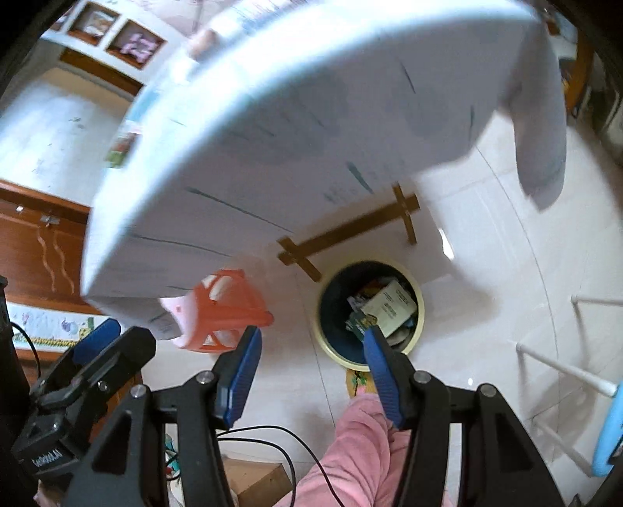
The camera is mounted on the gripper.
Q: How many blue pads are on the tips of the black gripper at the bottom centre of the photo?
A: Two
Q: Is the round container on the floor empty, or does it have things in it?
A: It has things in it.
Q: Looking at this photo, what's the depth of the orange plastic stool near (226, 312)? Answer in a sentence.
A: The scene depth at the orange plastic stool near (226, 312) is 70.0 cm.
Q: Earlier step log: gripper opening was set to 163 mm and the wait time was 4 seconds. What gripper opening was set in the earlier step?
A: The gripper opening was set to 163 mm.
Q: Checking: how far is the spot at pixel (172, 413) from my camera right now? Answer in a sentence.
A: The spot at pixel (172, 413) lies at roughly 6.1 cm from the camera.
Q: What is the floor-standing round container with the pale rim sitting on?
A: It is sitting on the pale tiled floor.
